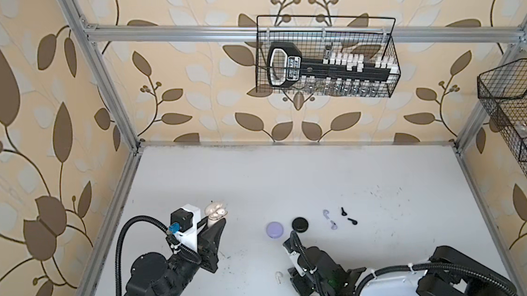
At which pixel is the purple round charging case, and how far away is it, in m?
(273, 230), 0.995 m
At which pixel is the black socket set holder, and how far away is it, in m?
(287, 66), 0.851 m
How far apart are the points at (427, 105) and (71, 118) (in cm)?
106.5
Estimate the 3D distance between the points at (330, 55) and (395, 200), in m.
0.51
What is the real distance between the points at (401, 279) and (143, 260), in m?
0.42
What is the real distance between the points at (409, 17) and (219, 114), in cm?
63.7
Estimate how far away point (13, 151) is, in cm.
71.5
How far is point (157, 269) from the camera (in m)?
0.54
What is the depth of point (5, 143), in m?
0.69
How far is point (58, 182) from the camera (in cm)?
86.6
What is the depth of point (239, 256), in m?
0.96
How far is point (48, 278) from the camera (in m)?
0.82
